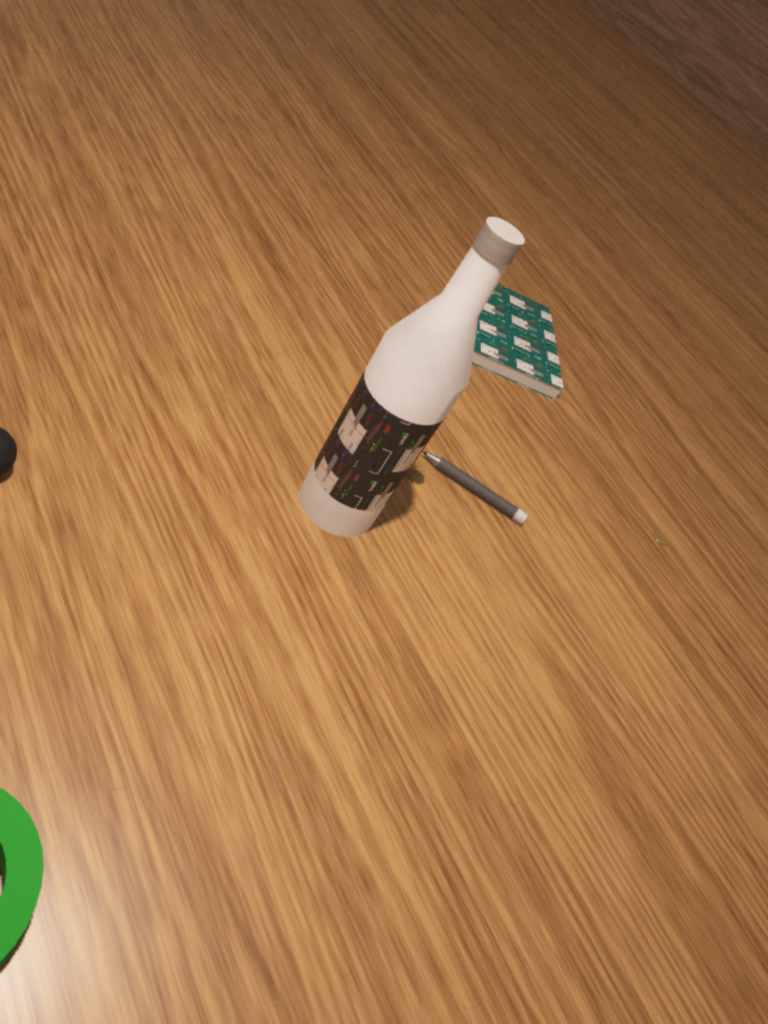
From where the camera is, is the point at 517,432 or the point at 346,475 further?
the point at 517,432

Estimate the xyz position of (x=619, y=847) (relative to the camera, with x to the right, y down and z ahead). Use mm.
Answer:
(190, 271, 607)

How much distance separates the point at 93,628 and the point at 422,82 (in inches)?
60.21

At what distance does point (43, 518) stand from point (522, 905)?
452 mm

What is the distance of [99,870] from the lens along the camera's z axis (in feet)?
1.440

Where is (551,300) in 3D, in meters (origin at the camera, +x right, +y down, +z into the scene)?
(0.270, -0.341, 1.214)

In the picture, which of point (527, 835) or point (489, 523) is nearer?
point (527, 835)

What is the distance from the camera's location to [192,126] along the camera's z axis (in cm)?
105.7

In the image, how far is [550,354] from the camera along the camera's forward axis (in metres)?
1.051

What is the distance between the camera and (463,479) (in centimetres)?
80.3

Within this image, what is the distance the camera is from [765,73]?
9.258ft

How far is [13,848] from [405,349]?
0.401m

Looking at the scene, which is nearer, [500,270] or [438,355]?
[500,270]

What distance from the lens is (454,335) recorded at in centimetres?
54.7

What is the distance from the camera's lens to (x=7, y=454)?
55.2 cm

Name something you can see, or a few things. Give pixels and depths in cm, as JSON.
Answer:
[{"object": "marker", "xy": [477, 488], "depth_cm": 80.3}, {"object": "bottle", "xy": [405, 393], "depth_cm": 56.8}]

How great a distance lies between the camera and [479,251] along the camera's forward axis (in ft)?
1.677

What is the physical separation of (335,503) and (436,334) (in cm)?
18.4
